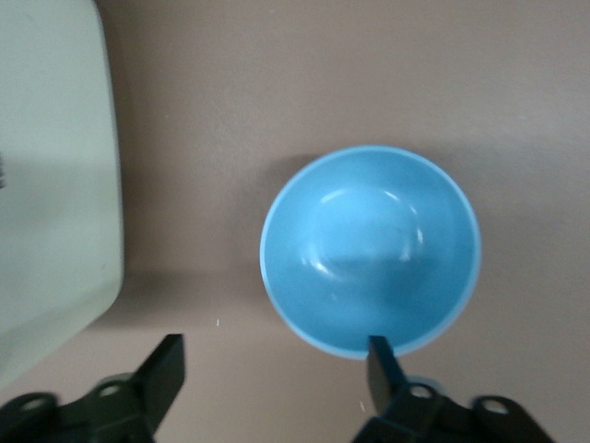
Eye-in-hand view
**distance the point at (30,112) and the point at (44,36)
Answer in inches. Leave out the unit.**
1.7

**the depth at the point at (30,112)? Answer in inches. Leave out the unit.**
6.4

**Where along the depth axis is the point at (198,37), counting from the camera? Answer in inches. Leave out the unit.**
9.8

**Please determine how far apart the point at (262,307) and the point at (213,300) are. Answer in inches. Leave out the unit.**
1.5

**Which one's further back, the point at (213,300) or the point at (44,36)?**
point at (213,300)

